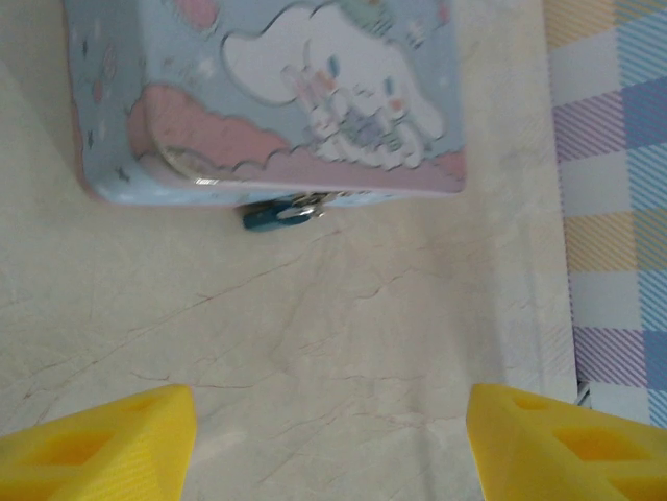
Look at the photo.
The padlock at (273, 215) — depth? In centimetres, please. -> About 19.5 centimetres from the camera.
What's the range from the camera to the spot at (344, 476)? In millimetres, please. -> About 251 millimetres.
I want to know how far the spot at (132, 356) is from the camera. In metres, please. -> It's roughly 0.168 metres from the lens.
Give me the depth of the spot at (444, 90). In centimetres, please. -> Its depth is about 21.2 centimetres.
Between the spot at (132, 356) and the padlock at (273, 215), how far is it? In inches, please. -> Looks like 3.4 inches.
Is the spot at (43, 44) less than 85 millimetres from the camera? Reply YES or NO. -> NO
